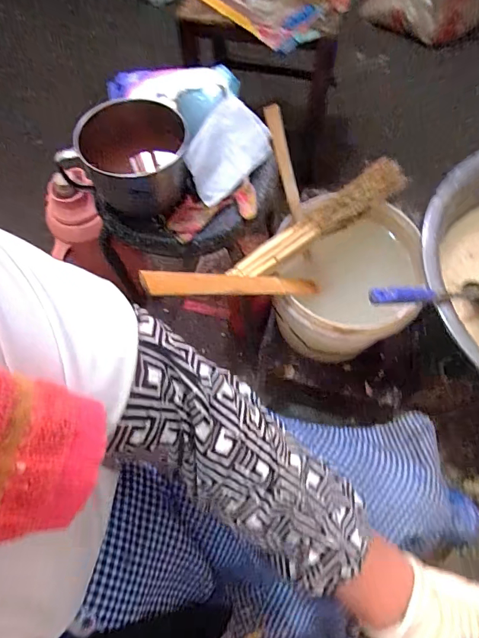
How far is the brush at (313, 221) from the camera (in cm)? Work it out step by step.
Edge pixels: (237, 275), (400, 168)
Actual size parallel to the image plane ≈ 30.8 cm
Apparent size = √((400 - 237)² + (275 - 168)²) = 195 px
Focal length ≈ 400 px
Depth = focal length · actual size / apparent size = 400 · 30.8 / 195 = 63.2 cm
